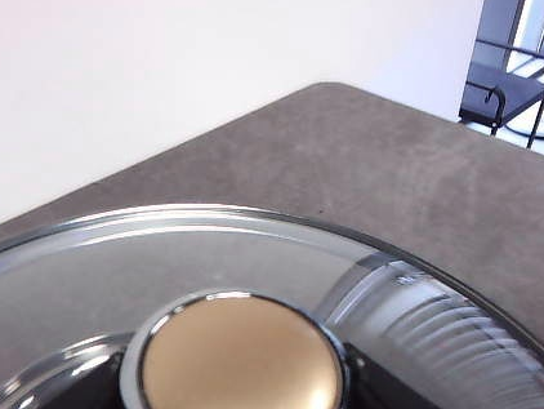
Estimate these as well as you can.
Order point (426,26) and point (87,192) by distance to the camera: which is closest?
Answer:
Point (87,192).
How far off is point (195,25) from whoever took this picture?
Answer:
~88.4 centimetres.
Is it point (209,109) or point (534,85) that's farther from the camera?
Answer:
Point (534,85).
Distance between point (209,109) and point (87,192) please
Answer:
~25.9 centimetres.
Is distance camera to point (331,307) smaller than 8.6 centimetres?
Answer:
No.
